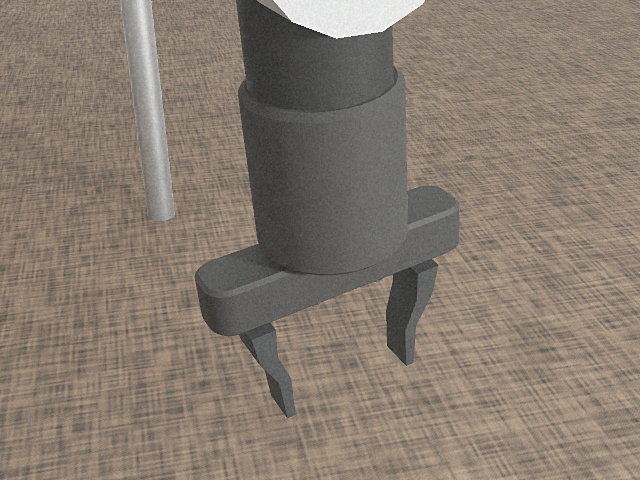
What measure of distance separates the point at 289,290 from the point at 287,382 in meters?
0.06

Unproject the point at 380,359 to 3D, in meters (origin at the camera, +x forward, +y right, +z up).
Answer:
(0.660, 0.047, -0.092)

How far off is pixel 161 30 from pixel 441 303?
1.01m

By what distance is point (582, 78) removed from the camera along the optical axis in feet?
4.13

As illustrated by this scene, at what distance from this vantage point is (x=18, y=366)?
2.168 feet

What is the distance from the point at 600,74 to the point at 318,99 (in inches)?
41.45

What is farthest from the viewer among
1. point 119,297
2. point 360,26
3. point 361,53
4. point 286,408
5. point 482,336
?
point 119,297

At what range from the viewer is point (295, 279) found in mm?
381

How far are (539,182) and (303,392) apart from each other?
44.1 cm

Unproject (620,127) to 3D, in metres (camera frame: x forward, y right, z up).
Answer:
(1.081, 0.381, 0.143)

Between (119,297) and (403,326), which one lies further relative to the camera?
(119,297)

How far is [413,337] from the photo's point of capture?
1.467ft

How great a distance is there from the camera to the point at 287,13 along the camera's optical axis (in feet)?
0.94

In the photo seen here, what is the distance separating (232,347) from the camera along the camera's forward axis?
0.68 m

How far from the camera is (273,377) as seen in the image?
410mm

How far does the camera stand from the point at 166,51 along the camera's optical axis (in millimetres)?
1427

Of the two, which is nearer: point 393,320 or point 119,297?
point 393,320

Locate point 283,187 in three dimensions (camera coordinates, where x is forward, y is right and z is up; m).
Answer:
(0.350, -0.015, 0.022)

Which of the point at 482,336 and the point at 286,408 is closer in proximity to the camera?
the point at 286,408

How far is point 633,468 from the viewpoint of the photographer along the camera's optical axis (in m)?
0.55

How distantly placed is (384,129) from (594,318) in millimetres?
429

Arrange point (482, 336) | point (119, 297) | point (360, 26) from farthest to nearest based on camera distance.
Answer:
point (119, 297), point (482, 336), point (360, 26)

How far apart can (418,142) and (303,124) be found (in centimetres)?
73.6
